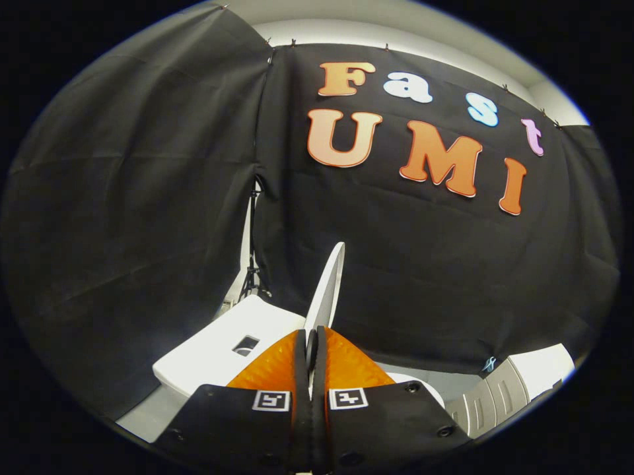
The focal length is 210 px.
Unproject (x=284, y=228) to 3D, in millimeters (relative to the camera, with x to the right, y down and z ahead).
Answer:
(-192, -60, 1242)

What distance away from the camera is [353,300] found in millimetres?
1119

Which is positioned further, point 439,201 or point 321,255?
point 321,255

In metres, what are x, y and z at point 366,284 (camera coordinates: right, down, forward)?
(0.257, 0.281, 1.065)

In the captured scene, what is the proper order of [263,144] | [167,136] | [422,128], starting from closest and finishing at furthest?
1. [167,136]
2. [422,128]
3. [263,144]

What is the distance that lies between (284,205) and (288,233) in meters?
0.189

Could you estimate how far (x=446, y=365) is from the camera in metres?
0.978

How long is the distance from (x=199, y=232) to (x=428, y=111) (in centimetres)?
125.8

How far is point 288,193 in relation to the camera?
1158 mm

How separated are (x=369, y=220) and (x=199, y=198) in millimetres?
782

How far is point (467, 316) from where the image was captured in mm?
880

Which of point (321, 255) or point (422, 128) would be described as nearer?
point (422, 128)

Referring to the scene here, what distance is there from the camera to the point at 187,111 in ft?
1.784

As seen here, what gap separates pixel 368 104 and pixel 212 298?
4.802 ft

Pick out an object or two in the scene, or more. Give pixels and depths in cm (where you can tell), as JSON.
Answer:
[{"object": "white toilet lid", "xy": [329, 285]}, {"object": "dark tripod stand", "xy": [253, 264], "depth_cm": 136.8}, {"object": "white toilet tank", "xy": [218, 349]}]

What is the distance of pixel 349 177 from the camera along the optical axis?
95.9cm

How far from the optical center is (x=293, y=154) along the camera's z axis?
105.2 cm

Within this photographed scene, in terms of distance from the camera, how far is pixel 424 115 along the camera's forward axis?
72.2 centimetres
